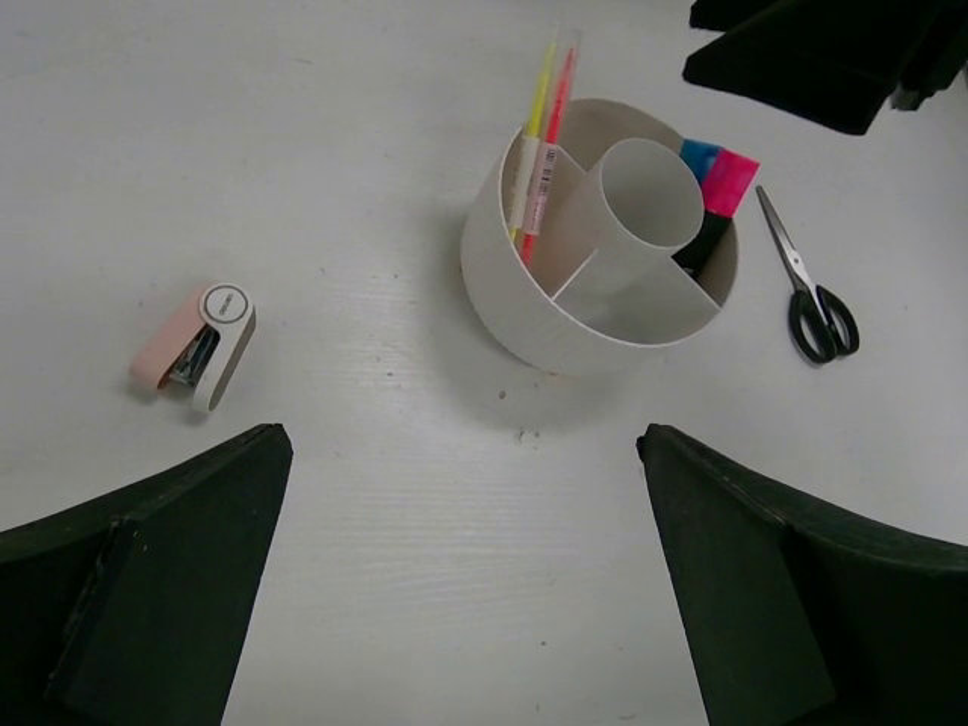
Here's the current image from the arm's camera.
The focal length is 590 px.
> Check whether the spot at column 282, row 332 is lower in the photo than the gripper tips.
No.
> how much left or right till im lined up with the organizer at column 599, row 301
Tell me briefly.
Roughly 0.075 metres to the right for the organizer.
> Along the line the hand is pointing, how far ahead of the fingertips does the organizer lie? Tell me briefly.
Approx. 0.181 metres.
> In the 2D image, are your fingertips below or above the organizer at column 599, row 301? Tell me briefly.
The fingertips appear below the organizer at column 599, row 301 in the 2D image.
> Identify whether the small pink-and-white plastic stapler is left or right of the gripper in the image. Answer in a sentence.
Pretty sure it's left.
